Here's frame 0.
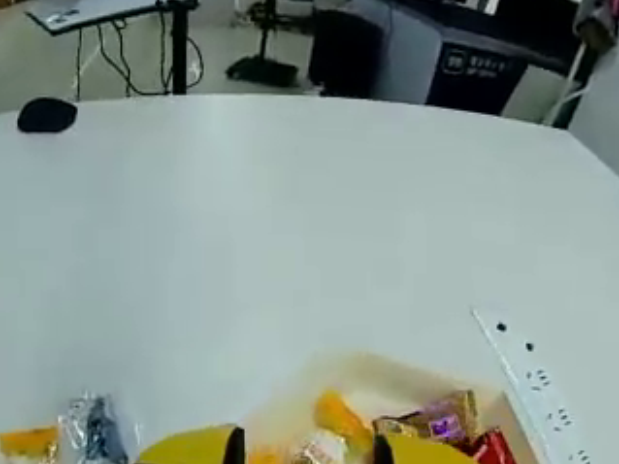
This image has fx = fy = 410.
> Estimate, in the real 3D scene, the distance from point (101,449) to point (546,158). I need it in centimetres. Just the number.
78.3
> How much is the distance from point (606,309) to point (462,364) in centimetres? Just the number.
23.5
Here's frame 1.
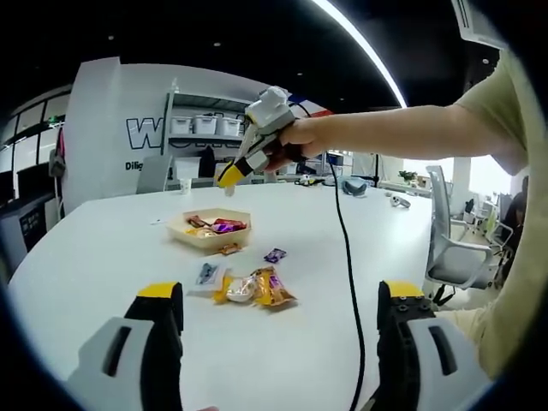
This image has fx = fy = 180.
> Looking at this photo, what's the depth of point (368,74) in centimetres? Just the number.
276.9
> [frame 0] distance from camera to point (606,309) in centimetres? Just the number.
37.9
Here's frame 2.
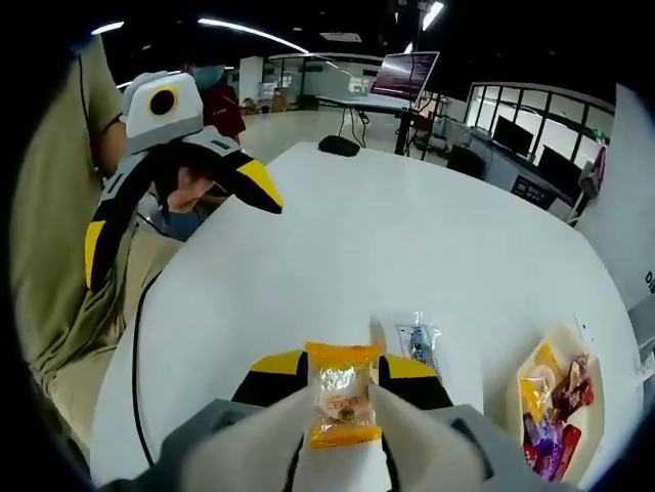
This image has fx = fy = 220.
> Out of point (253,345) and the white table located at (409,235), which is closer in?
point (253,345)
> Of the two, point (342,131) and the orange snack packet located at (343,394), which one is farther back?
point (342,131)
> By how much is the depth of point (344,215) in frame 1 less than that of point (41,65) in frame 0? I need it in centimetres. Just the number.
188.2
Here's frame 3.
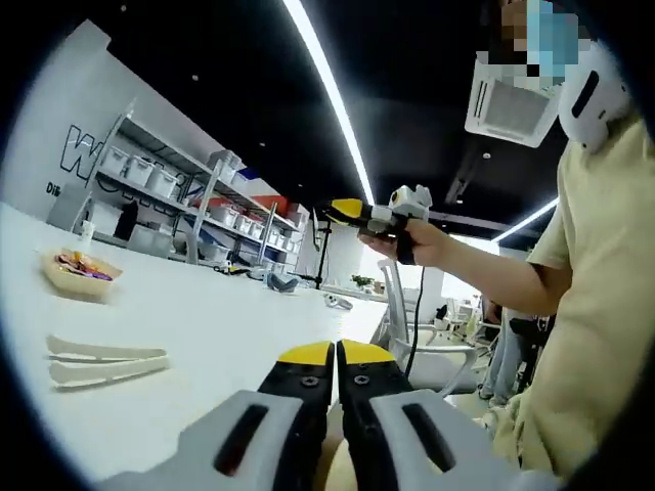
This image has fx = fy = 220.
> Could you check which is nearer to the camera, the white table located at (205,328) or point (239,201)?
white table located at (205,328)
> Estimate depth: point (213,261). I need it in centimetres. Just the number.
273.1
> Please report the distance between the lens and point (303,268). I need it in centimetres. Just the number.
531.9
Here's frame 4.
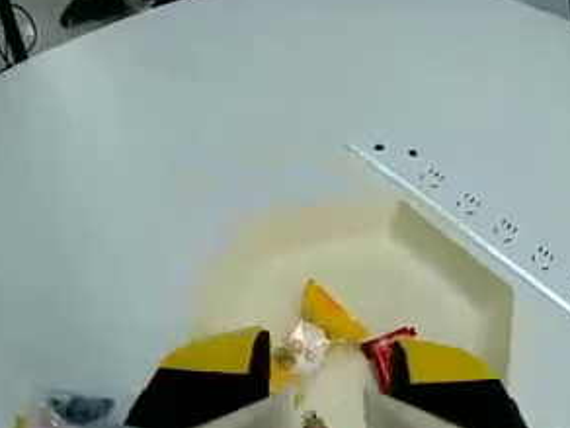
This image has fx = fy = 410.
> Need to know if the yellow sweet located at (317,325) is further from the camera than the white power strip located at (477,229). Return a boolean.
false
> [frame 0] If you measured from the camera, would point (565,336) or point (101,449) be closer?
point (101,449)
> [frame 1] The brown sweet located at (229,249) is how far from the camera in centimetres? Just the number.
33.4
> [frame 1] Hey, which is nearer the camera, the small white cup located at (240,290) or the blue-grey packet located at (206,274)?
small white cup
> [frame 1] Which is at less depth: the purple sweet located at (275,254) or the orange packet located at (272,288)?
orange packet
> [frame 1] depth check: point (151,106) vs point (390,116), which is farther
point (151,106)
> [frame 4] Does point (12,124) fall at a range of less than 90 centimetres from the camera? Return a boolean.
true
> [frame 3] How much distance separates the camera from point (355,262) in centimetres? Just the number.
524.1
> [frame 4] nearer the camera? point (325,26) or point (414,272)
point (414,272)
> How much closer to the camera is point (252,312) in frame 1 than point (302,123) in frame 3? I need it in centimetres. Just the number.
249.9
